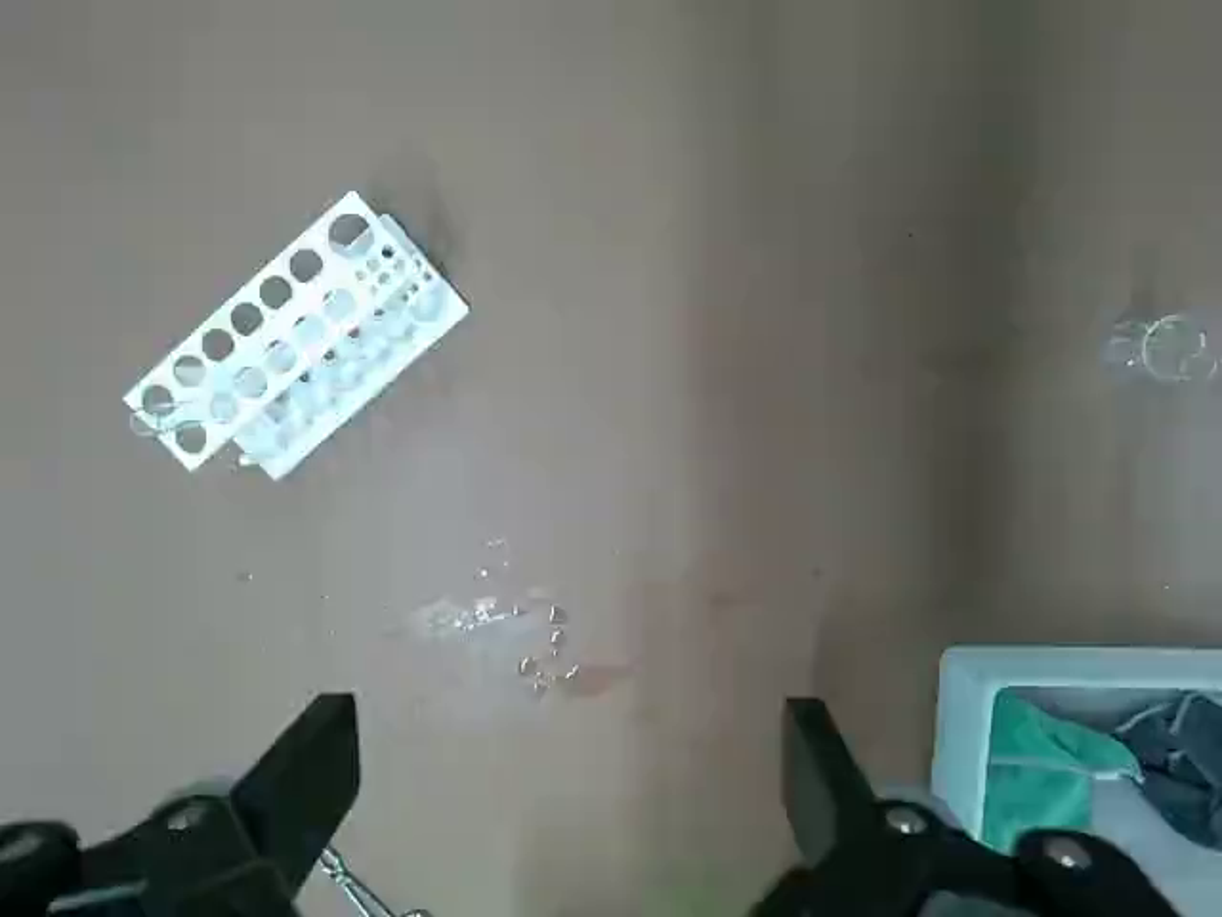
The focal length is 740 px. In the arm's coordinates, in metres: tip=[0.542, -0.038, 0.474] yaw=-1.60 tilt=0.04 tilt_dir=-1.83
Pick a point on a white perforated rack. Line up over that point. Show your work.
White perforated rack: pixel (350, 304)
Where the gripper would land: (594, 453)
Error right in the image: about -0.166 m
Error up in the image: about 0.116 m
Image right, in the arm's axes = (cos(yaw), sin(yaw)) = (cos(-1.60), sin(-1.60)) = (-0.029, -1.000)
Image up, in the arm's axes = (-sin(yaw), cos(yaw)) = (1.000, -0.029)
Move = error right * image right + error up * image up = -0.166 * (-0.029, -1.000) + 0.116 * (1.000, -0.029) = (0.121, 0.163) m
New position = tip + move = (0.542, -0.038) + (0.121, 0.163) = (0.663, 0.125) m
Length of the move = sqrt(0.121^2 + 0.163^2) = 0.203 m
Lined up already (within 0.02 m)? 0.203 >= 0.02, so no
